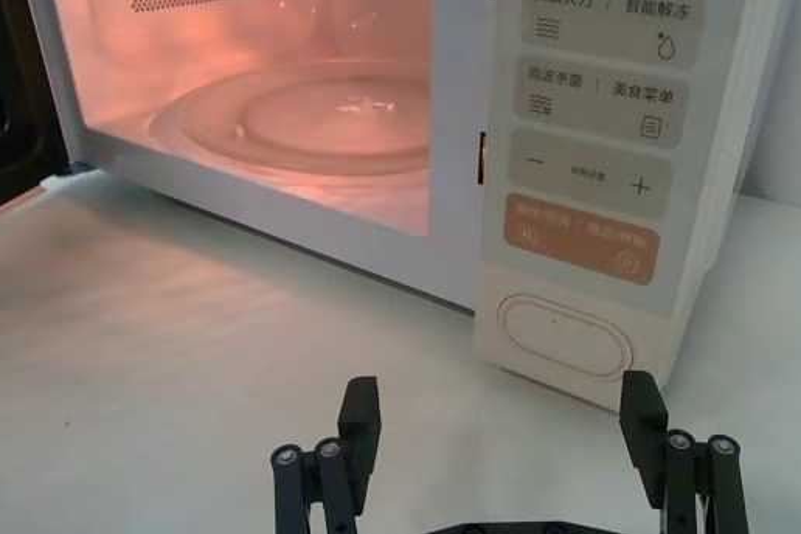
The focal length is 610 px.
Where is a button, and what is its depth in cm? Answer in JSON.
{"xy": [565, 337], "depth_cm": 24.8}
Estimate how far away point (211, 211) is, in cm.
38.8
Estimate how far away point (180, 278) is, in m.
0.349
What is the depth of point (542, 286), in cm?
24.4
